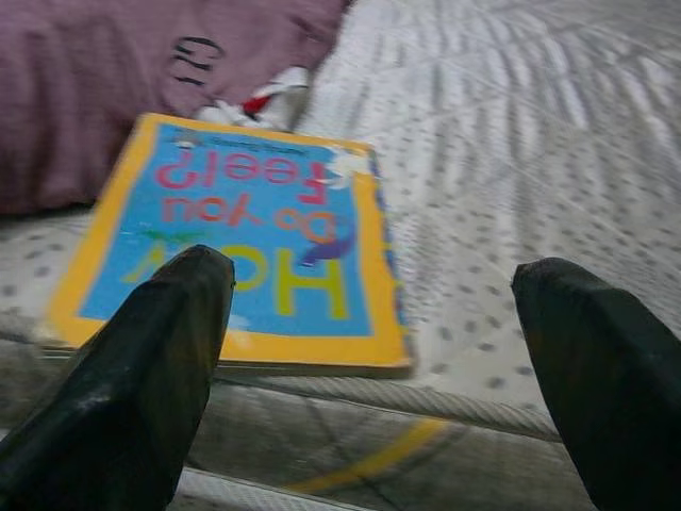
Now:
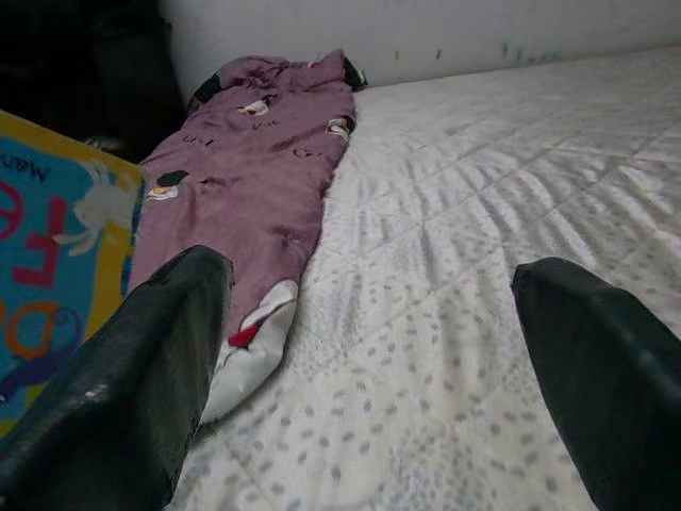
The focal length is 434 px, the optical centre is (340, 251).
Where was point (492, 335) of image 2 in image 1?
[476, 158]
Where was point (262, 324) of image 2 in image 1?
[273, 98]
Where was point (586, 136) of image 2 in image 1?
[622, 22]
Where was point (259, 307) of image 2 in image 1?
[271, 83]
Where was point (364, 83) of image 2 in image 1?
out of view
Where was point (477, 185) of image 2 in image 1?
[501, 40]
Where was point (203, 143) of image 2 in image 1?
out of view
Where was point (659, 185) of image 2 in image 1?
[669, 81]
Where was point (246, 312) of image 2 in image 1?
[258, 83]
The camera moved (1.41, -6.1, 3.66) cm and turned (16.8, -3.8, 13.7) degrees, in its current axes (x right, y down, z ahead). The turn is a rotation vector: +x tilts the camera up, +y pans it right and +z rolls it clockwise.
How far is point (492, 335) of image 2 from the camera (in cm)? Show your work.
Same point in image 1: (476, 158)
Lens distortion: small
Without the rotation = (476, 158) rotated by (-16.8, 3.8, -13.7) degrees = (493, 252)
Parallax in y = 252 - 335 = -83 px
Pixels from centre = 252 - 251 = 1 px
Depth = (focal length × move down - pixels from centre × move ahead) / parallax = (434 × (-6.1) - 1 × 3.66) / (-83) = (-2647.4 - 3.66) / (-83) = -2651.06 / (-83) = 31.9 cm
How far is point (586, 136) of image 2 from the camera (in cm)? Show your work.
Same point in image 1: (622, 22)
Lens distortion: small
Without the rotation = (622, 22) rotated by (-16.8, 3.8, -13.7) degrees = (583, 104)
Parallax in y = 104 - 136 = -32 px
Pixels from centre = 104 - 251 = -147 px
Depth = (focal length × move down - pixels from centre × move ahead) / parallax = (434 × (-6.1) - (-147) × 3.66) / (-32) = (-2647.4 - (-538.02)) / (-32) = -2109.38 / (-32) = 65.9 cm
